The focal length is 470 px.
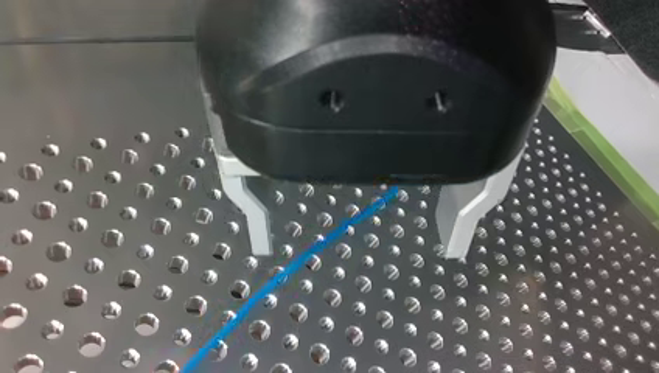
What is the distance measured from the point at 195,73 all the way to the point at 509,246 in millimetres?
208

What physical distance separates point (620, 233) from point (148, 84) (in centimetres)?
32.7

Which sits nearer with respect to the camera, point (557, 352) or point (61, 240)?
point (61, 240)

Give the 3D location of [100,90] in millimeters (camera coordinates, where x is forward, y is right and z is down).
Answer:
(232, -115, -54)

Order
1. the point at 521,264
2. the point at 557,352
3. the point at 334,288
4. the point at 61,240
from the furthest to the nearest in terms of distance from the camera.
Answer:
the point at 521,264
the point at 557,352
the point at 334,288
the point at 61,240

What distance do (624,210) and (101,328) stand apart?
1.174 ft

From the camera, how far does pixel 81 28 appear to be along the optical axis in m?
0.248

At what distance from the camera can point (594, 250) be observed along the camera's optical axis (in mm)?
316

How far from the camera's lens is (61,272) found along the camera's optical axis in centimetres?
18.1

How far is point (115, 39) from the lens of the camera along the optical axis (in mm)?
253

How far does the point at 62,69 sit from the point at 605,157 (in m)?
0.392

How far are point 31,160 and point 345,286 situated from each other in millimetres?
148

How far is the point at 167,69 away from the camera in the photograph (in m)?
0.256

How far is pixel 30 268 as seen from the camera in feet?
0.583

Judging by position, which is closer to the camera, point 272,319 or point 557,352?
point 272,319

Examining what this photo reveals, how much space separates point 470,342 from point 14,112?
0.238 m

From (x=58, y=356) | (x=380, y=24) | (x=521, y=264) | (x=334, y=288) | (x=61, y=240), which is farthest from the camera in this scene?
(x=521, y=264)

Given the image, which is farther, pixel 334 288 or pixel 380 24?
pixel 334 288

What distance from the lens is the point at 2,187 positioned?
0.189 metres

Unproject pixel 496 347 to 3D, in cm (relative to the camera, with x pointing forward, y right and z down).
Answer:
(24.2, 8.3, 7.5)

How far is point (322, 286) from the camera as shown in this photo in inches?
8.72

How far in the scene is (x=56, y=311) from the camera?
0.173 metres

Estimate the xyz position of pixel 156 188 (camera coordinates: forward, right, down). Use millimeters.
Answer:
(215, -81, -6)
